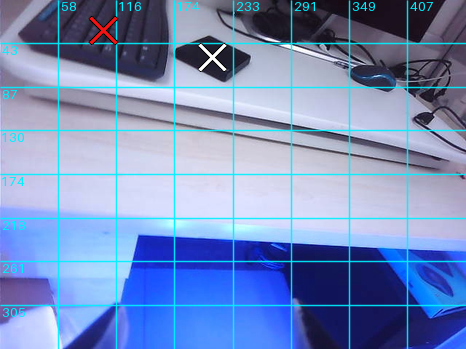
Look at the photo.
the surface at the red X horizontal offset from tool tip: left: 152 mm
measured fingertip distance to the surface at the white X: 429 mm
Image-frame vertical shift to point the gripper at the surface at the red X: up
